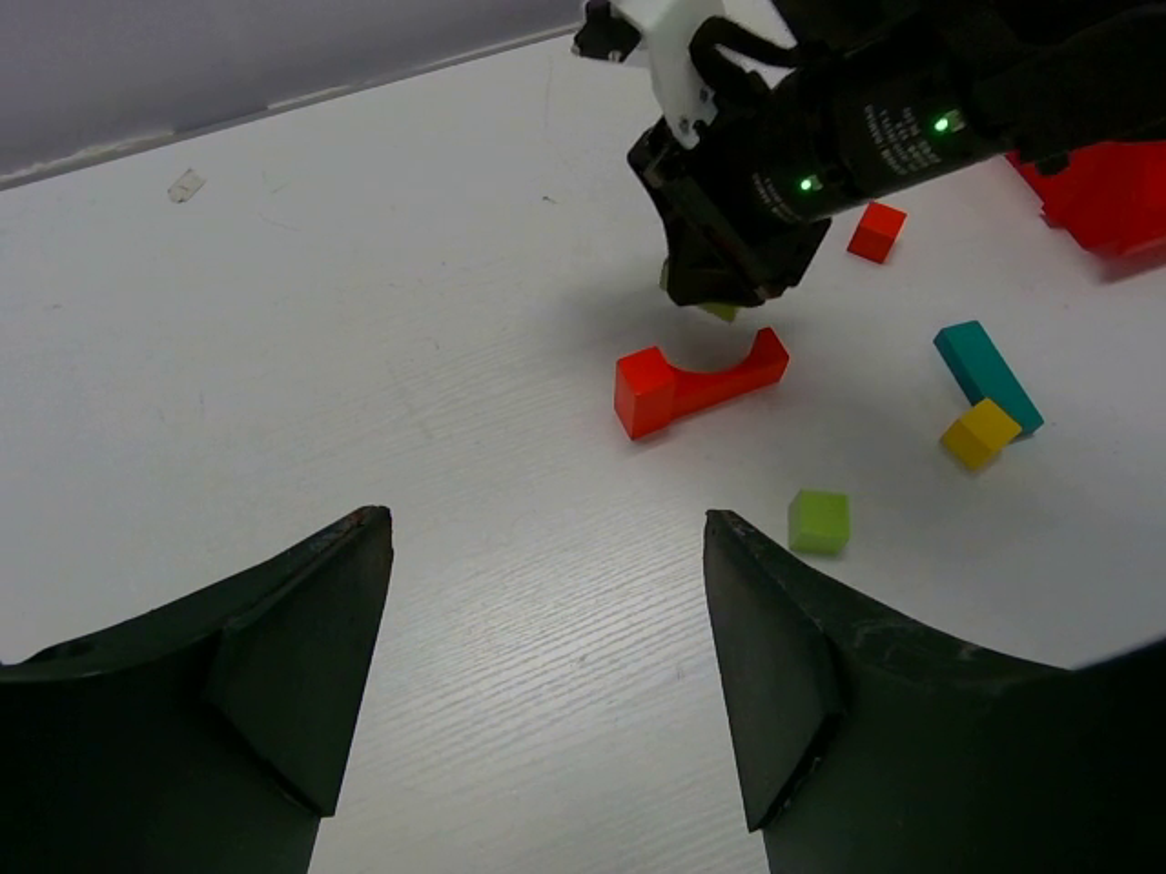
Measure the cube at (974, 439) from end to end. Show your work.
Physical size: about 3.4 cm
Edges: (956, 457), (1003, 411)
Size in pixels = sqrt((1003 - 956)^2 + (457 - 411)^2) = 66 px
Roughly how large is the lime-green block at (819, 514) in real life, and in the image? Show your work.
Physical size: about 3.1 cm
Edges: (819, 492), (819, 552)
Size in pixels = 552 - 492 = 60 px
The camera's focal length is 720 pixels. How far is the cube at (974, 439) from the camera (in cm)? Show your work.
Distance = focal length * physical size / size in pixels = 720 * 3.4 / 66 = 37.1 cm
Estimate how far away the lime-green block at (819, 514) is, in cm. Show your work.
Distance = focal length * physical size / size in pixels = 720 * 3.1 / 60 = 37.2 cm
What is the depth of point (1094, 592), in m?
0.369
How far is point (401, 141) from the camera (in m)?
0.536
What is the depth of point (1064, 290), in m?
0.458
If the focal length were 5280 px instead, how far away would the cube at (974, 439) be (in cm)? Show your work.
Distance = focal length * physical size / size in pixels = 5280 * 3.4 / 66 = 272.0 cm
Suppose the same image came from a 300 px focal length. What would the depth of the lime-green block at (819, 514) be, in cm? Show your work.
Distance = focal length * physical size / size in pixels = 300 * 3.1 / 60 = 15.5 cm
